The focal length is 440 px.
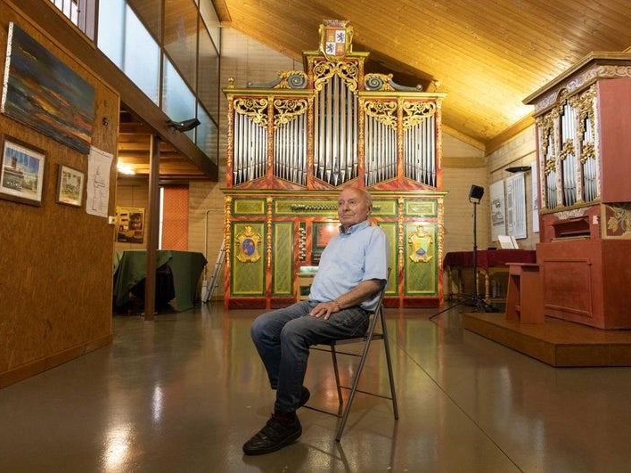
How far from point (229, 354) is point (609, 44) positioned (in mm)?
5070

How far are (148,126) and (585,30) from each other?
495 centimetres

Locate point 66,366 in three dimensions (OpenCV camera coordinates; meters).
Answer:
(-1.75, 0.91, 3.08)

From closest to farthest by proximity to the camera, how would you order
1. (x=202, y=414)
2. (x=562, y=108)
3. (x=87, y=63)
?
(x=202, y=414)
(x=87, y=63)
(x=562, y=108)

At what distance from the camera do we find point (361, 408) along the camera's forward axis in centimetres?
223

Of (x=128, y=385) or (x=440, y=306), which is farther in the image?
(x=440, y=306)

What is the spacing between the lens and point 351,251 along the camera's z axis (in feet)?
6.80

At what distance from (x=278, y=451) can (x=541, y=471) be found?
3.11ft

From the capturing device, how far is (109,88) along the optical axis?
383cm

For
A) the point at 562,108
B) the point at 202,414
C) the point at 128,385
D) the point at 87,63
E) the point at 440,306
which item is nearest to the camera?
the point at 202,414

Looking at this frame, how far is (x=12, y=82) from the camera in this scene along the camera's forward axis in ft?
8.37

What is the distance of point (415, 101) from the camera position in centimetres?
744

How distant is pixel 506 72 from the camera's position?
20.1 feet

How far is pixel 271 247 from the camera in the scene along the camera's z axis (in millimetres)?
7177

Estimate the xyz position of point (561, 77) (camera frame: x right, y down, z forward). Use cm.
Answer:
(258, -166, 457)

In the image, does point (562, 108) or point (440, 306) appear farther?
point (440, 306)

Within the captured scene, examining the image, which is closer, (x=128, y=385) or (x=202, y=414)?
(x=202, y=414)

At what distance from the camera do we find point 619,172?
3.99 meters

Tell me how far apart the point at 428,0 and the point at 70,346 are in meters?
5.49

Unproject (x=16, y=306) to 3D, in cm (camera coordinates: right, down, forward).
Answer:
(-180, 42, 264)

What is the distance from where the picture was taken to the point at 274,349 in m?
1.95

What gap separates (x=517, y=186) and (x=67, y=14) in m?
6.79

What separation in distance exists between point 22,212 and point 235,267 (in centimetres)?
455
